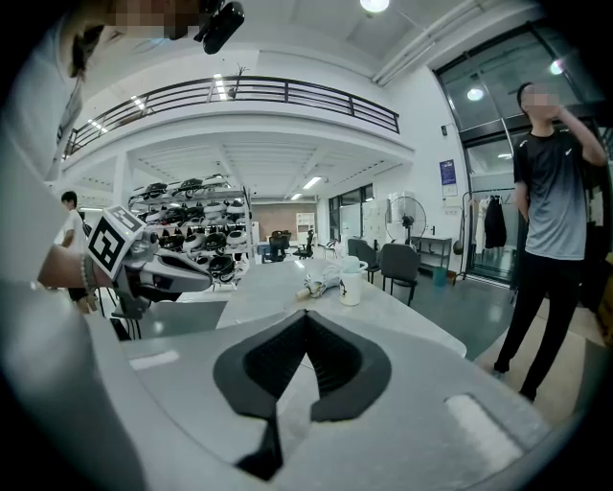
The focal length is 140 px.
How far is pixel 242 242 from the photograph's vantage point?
6.396ft

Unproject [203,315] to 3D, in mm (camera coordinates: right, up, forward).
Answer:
(-1339, -966, 1507)

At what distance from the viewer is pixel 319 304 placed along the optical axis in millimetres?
538

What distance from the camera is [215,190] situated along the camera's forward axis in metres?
1.67

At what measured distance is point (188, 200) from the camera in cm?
196.8

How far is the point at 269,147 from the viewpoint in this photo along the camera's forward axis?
249.1 centimetres

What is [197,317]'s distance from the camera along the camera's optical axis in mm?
1427

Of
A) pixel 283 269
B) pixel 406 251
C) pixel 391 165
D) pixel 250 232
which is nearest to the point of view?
pixel 283 269

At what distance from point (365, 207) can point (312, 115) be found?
2.59 metres

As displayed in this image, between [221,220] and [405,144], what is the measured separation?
355.5 centimetres

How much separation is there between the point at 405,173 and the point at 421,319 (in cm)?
348.0

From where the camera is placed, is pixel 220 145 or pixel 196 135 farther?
pixel 220 145

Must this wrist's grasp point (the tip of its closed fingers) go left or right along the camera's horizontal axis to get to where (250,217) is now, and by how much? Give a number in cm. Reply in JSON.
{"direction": "left", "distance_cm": 79.7}

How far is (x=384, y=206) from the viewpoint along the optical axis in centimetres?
302.3

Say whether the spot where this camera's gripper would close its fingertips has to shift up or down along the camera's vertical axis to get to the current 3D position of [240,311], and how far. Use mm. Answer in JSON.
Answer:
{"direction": "down", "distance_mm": 219}

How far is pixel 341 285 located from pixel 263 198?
4.91 metres

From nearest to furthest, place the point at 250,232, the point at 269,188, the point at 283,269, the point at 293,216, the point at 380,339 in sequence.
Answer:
the point at 380,339, the point at 283,269, the point at 250,232, the point at 269,188, the point at 293,216

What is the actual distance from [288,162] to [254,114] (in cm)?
176.3

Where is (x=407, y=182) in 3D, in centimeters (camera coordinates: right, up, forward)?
(222.8, 127.9, 271.2)

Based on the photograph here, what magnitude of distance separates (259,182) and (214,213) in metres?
3.18

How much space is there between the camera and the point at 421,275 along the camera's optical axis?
2.41 meters

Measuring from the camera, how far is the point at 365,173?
3.93 meters

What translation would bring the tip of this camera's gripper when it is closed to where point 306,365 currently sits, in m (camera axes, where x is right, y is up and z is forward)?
(0.004, -0.233, 0.162)

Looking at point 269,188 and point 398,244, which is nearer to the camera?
point 398,244

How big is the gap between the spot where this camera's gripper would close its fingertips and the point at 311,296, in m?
0.52

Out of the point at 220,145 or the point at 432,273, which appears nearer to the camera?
the point at 220,145

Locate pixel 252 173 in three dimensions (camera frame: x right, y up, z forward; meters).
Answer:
(-1.523, 1.862, 3.658)
